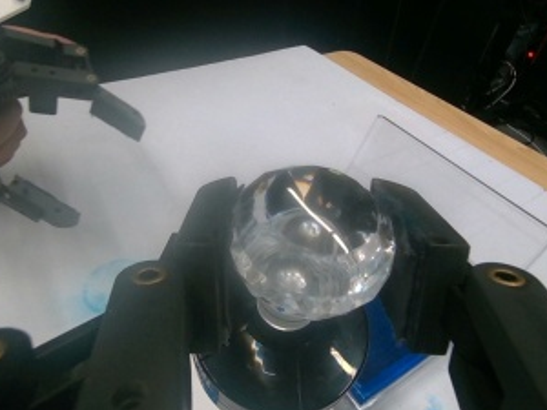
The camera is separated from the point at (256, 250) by 79 mm.
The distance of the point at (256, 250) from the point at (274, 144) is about 341 mm.
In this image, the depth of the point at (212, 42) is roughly 1155 mm.
